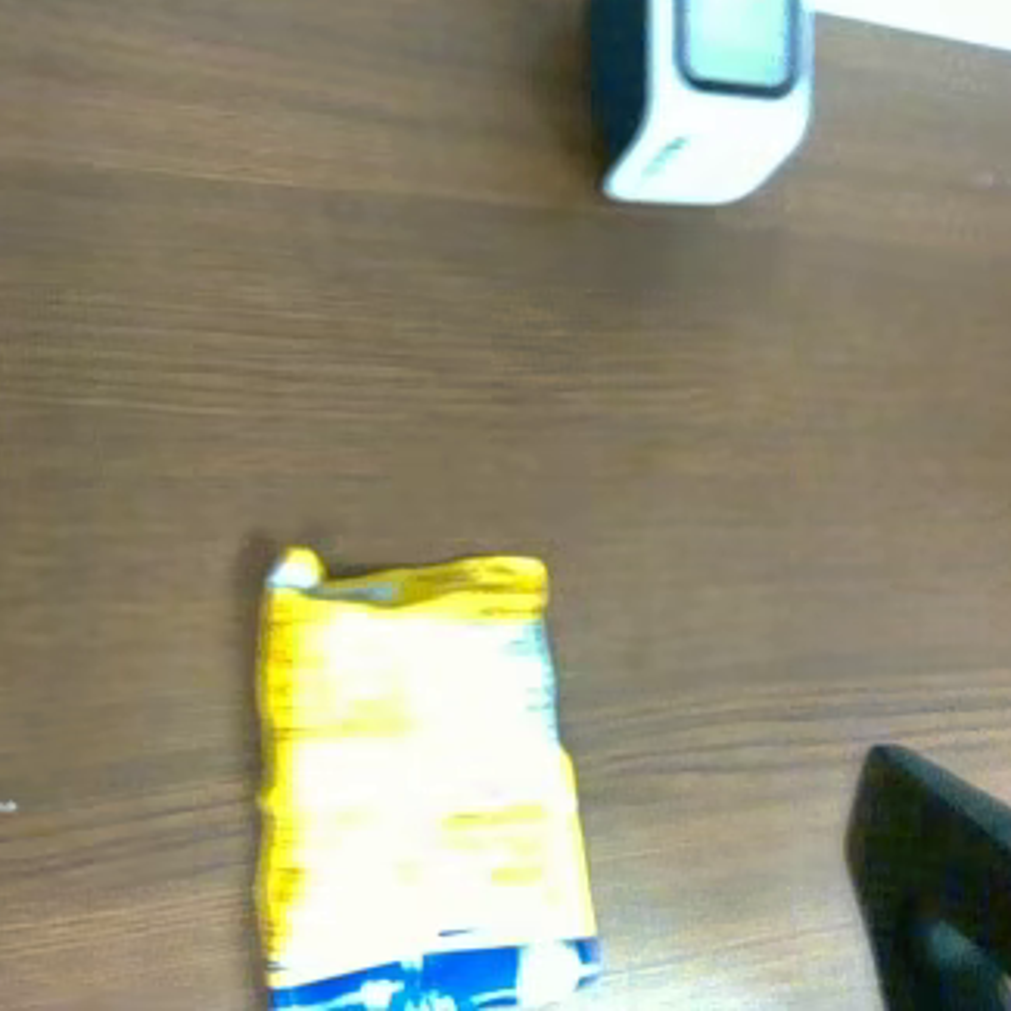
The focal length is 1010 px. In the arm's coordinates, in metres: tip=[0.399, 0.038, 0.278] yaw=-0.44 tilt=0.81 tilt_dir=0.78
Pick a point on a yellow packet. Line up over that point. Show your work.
Yellow packet: at (424, 900)
Where the gripper would land: (112, 766)
Error right in the image ≈ 0.116 m
Error up in the image ≈ -0.047 m
Image right, in the arm's axes = (cos(yaw), sin(yaw)) = (cos(-0.44), sin(-0.44)) = (0.905, -0.426)
Image up, in the arm's axes = (-sin(yaw), cos(yaw)) = (0.426, 0.905)
Move = error right · image right + error up · image up = 0.116 · (0.905, -0.426) + (-0.047) · (0.426, 0.905) = (0.085, -0.092) m
Target = tip + move = (0.399, 0.038) + (0.085, -0.092) = (0.484, -0.054) m
Length of the move = √(0.085² + (-0.092)²) = 0.125 m
Lined up to begin with (within 0.02 m)? 0.125 ≥ 0.02, so no
